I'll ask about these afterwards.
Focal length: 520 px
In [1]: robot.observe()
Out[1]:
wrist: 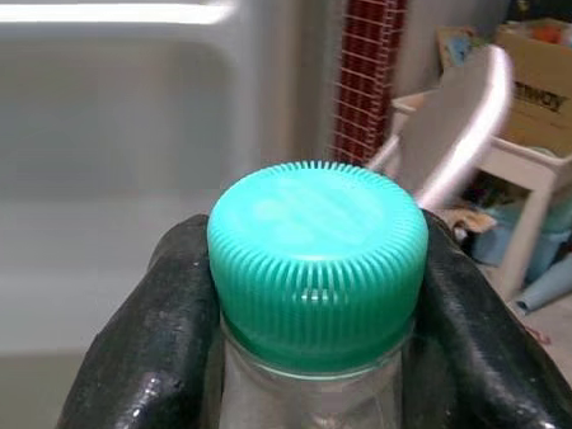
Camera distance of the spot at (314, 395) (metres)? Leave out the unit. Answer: 0.073
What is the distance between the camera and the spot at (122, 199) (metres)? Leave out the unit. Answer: 0.358
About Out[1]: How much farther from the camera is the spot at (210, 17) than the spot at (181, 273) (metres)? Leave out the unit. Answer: 0.171
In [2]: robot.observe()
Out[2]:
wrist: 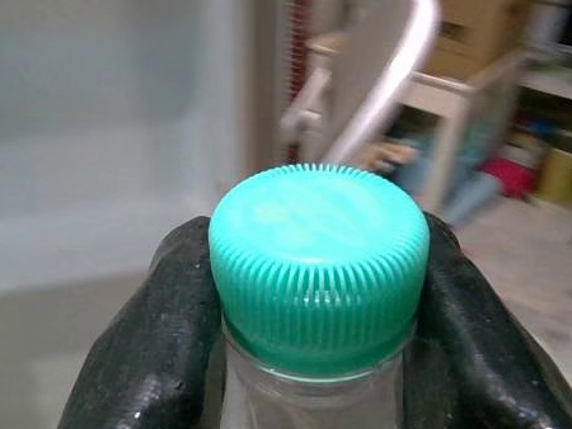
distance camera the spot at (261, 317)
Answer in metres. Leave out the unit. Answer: 0.066
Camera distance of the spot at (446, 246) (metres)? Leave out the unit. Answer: 0.079
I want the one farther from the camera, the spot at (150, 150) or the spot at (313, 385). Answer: spot at (150, 150)
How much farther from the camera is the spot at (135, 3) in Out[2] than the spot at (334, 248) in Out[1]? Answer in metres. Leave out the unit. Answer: 0.233
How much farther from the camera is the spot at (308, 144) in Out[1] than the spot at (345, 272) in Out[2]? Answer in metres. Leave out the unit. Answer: 0.218
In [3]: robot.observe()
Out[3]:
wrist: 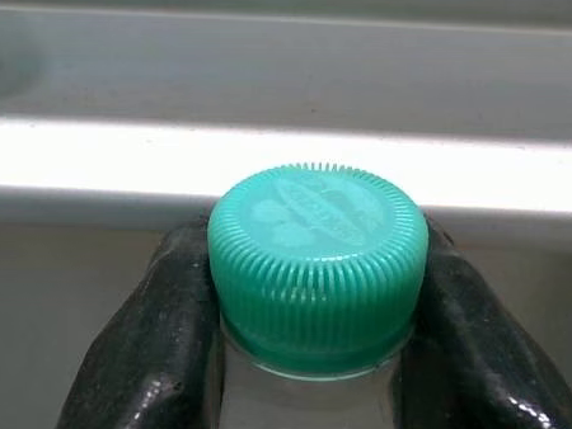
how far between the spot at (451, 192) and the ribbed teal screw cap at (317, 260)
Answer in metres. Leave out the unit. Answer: 0.057
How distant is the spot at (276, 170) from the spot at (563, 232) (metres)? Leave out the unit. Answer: 0.065
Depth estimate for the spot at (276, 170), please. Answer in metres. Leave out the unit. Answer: 0.084
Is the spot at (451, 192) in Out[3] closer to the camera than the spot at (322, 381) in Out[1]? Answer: no
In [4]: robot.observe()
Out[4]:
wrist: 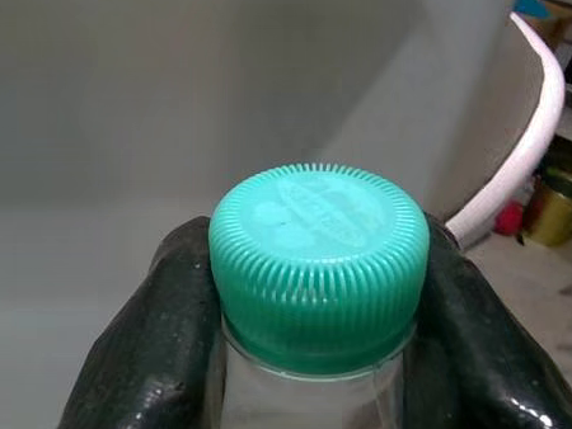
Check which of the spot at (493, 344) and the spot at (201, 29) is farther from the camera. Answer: spot at (201, 29)
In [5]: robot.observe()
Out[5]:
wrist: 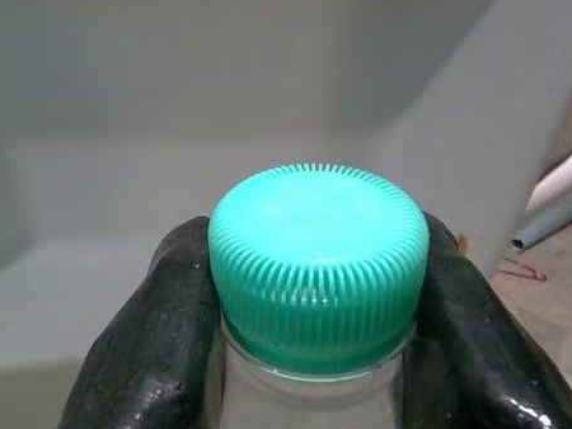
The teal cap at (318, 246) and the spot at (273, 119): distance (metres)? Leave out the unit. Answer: 0.184
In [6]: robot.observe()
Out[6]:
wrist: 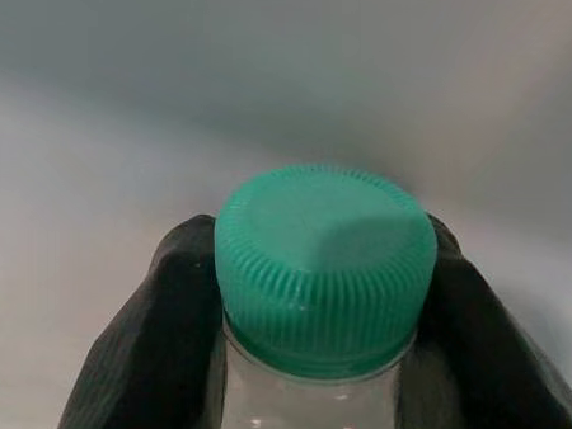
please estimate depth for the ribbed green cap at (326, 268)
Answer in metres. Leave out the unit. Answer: 0.064
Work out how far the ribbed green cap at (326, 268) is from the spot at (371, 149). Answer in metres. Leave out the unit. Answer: 0.038
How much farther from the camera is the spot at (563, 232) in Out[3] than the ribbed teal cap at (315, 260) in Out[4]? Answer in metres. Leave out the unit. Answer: 0.044
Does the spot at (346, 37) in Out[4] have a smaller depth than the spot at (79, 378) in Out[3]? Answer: no
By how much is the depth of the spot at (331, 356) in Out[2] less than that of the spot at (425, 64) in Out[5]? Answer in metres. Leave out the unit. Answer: 0.157
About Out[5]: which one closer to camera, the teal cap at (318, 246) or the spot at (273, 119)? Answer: teal cap at (318, 246)
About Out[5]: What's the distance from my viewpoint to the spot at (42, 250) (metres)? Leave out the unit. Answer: 0.256
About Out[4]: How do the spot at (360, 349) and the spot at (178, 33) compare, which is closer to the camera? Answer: spot at (360, 349)
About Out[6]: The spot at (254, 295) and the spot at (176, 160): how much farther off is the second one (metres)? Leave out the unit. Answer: 0.029
